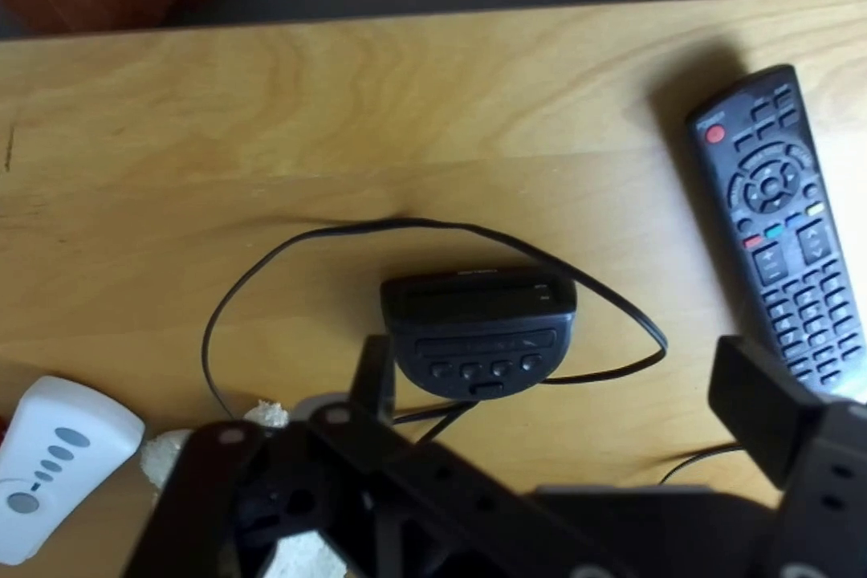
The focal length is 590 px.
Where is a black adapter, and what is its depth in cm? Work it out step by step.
Pixel: (481, 327)
Opposite edges: (476, 270), (487, 399)
Apparent size = √((487 - 476)² + (399 - 270)²) = 129 px
Real size ≈ 6.7 cm
Depth = focal length · real size / apparent size = 590 · 6.7 / 129 = 30.6 cm
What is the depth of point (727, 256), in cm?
32.1
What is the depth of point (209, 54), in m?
0.25
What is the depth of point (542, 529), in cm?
7.6
